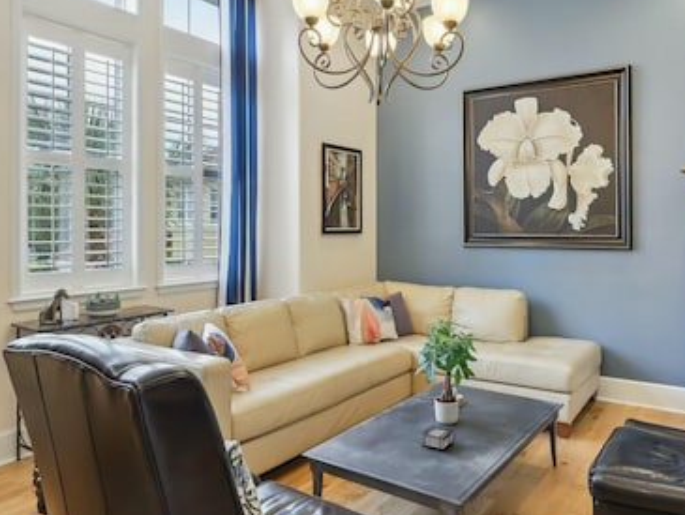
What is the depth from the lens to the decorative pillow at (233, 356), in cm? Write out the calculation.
Opposite edges: (205, 323), (248, 388)
Physical size parallel to the image plane ≈ 42.3 cm
Size in the image = √((248 − 205)² + (388 − 323)²) = 78 px
Focal length ≈ 560 px
Distance = focal length × physical size ÷ size in the image = 560 × 42.3 ÷ 78 = 303.7 cm
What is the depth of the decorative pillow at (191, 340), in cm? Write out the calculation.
Opposite edges: (171, 344), (211, 351)
Physical size parallel to the image plane ≈ 20.7 cm
Size in the image = √((211 − 171)² + (351 − 344)²) = 41 px
Distance = focal length × physical size ÷ size in the image = 560 × 20.7 ÷ 41 = 282.7 cm
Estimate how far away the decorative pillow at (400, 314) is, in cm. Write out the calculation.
Opposite edges: (394, 292), (407, 336)
Physical size parallel to the image plane ≈ 37.0 cm
Size in the image = √((407 − 394)² + (336 − 292)²) = 46 px
Distance = focal length × physical size ÷ size in the image = 560 × 37.0 ÷ 46 = 450.4 cm
